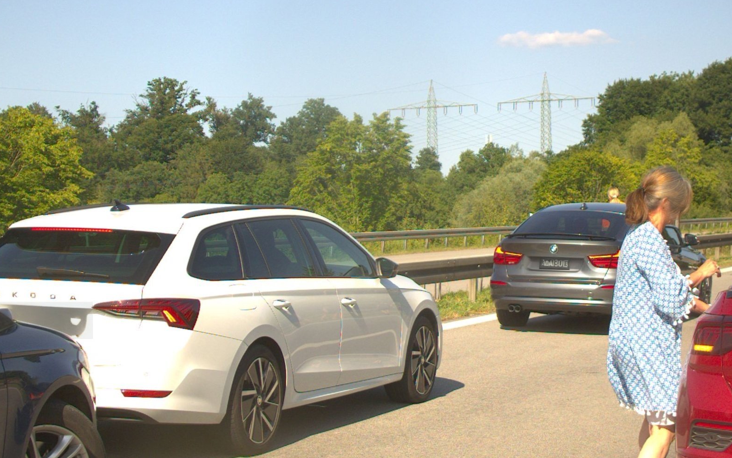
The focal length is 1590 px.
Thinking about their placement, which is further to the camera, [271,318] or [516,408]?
[516,408]

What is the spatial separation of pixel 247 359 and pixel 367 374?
5.65 ft

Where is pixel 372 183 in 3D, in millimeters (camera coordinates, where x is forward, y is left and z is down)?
(75822, -318, -2146)

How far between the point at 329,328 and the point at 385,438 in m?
0.81

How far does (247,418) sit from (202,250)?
3.21ft

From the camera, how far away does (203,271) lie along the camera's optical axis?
8919 mm

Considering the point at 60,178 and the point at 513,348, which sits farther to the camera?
the point at 60,178

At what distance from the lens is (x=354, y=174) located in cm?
7745

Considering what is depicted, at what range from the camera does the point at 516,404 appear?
1187cm

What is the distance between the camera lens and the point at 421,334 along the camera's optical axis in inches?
449

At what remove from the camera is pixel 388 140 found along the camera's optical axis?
75507 millimetres

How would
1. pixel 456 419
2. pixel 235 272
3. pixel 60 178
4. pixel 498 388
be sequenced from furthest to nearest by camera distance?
pixel 60 178, pixel 498 388, pixel 456 419, pixel 235 272

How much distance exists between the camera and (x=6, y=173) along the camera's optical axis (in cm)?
4908

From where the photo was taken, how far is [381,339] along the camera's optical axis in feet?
35.4

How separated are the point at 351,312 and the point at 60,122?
39.3 metres

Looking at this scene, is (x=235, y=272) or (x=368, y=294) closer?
(x=235, y=272)

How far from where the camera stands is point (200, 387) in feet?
28.3

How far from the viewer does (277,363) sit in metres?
9.30

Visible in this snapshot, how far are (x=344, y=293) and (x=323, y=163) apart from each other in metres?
67.6

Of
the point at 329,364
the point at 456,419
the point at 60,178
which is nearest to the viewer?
the point at 329,364

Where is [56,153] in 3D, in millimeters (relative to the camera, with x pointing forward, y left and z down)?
(47340, 9233, -2245)

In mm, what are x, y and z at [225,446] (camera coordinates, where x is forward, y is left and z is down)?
(9196, 815, 1247)

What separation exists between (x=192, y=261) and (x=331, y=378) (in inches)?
60.5
